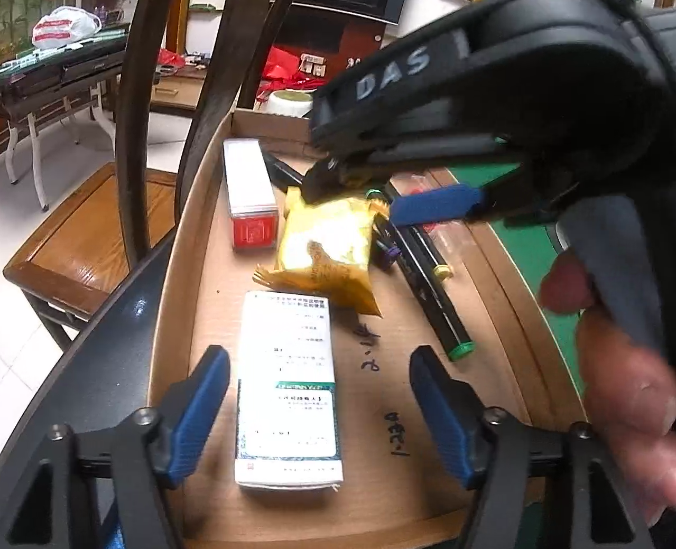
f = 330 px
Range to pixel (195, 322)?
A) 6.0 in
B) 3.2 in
A
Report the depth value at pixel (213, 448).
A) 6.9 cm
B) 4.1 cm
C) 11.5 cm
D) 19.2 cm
C
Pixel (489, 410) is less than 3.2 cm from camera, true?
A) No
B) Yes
A
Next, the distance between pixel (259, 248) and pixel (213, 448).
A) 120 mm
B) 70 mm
A
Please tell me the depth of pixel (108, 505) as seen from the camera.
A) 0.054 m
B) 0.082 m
B
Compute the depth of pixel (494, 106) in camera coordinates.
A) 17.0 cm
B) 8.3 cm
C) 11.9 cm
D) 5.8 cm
D
